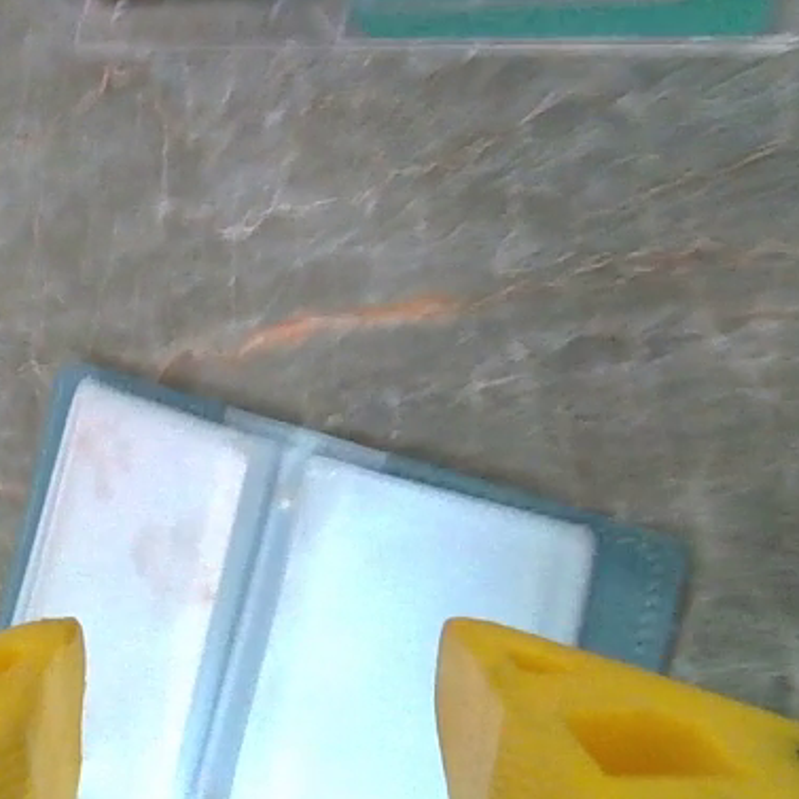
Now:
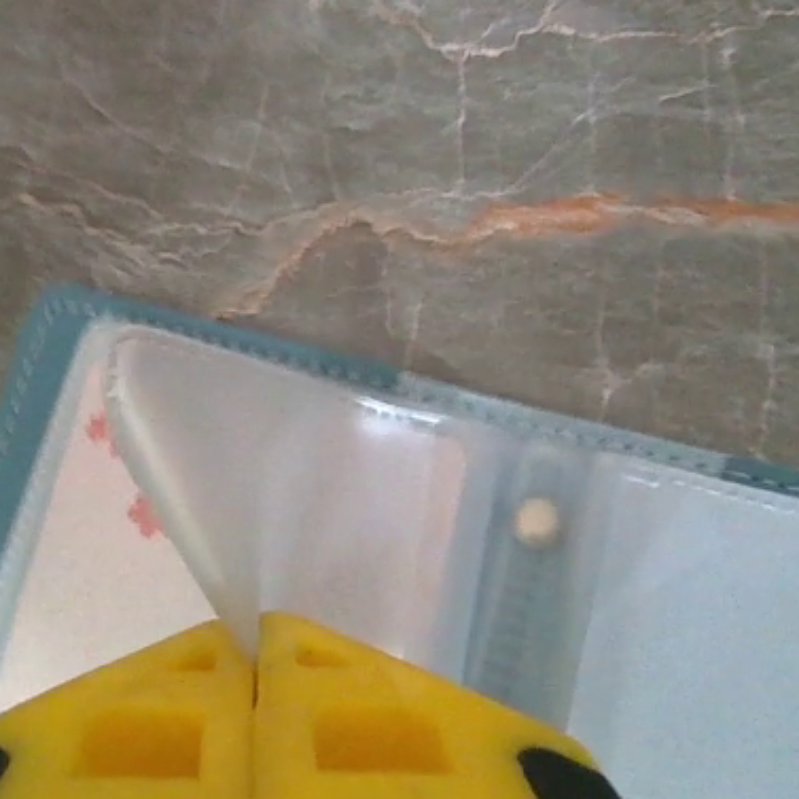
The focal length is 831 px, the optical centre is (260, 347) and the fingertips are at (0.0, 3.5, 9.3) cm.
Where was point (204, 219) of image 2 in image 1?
[114, 361]
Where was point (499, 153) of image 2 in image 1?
[253, 296]
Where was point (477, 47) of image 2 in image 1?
[241, 227]
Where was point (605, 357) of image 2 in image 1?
[309, 415]
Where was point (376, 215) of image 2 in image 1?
[195, 345]
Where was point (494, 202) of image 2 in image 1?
[252, 327]
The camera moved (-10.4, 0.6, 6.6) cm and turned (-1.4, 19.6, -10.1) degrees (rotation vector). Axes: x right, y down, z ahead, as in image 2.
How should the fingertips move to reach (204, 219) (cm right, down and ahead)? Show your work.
Match in image 1: (114, 361)
Lens distortion: small
With the camera's turn undone = (114, 361) rotated by (1.4, -19.6, 10.1) degrees = (-208, 284)
Disparity in x = -208 - 204 = -412 px
Pixels from centre = -208 - 260 = -468 px
Depth = (focal length × move right - pixels from centre × move ahead) / disparity = (831 × (-10.4) - (-468) × 6.6) / (-412) = (-8642.4 - (-3088.8)) / (-412) = -5553.6 / (-412) = 13.5 cm
Right of the camera = (x - centre x) × depth / focal length = (204 - 260) × 13.5 / 831 = -0.9 cm
Down from the camera = (y - centre y) × depth / focal length = (219 - 347) × 13.5 / 831 = -2.1 cm
From the fingertips = (right, down, depth) - fingertips = (-0.9, -2.1, 13.5) - (0.0, 3.5, 9.3) = (-0.9, -5.6, 4.2) cm
Would the fingertips close on that exact spot? no
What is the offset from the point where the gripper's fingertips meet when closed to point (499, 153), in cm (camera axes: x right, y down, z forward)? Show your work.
Match in image 1: (253, 296)
Lens distortion: small
With the camera's turn undone = (253, 296) rotated by (1.4, -19.6, 10.1) degrees = (-31, 245)
Disparity in x = -31 - 499 = -530 px
Pixels from centre = -31 - 260 = -291 px
Depth = (focal length × move right - pixels from centre × move ahead) / disparity = (831 × (-10.4) - (-291) × 6.6) / (-530) = (-8642.4 - (-1920.6)) / (-530) = -6721.8 / (-530) = 12.7 cm
Right of the camera = (x - centre x) × depth / focal length = (499 - 260) × 12.7 / 831 = 3.7 cm
Down from the camera = (y - centre y) × depth / focal length = (153 - 347) × 12.7 / 831 = -3.0 cm
From the fingertips = (right, down, depth) - fingertips = (3.7, -3.0, 12.7) - (0.0, 3.5, 9.3) = (3.7, -6.5, 3.4) cm
Would the fingertips close on that exact spot? no
